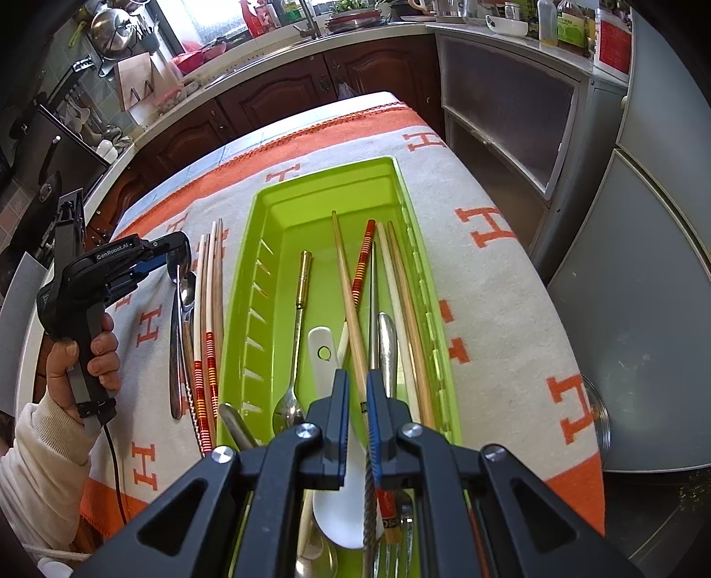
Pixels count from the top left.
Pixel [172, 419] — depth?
Around 17.5 centimeters.

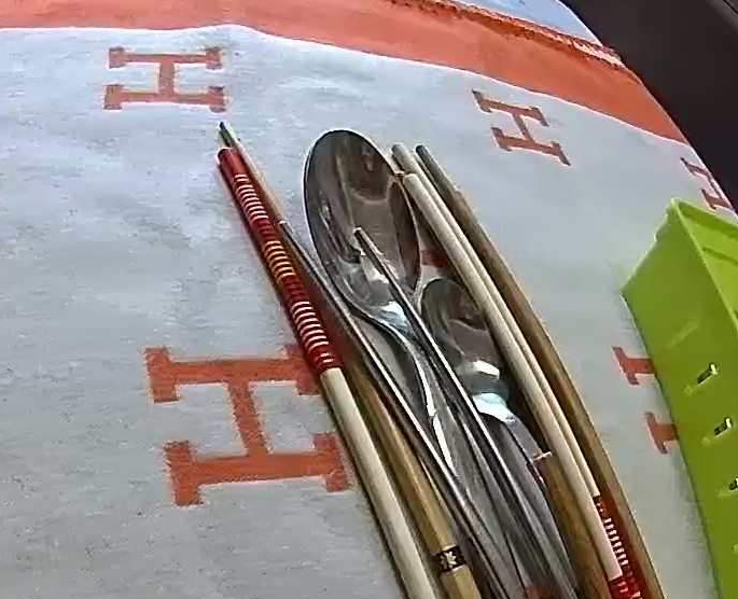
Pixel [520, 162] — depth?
Around 30.1 centimeters.

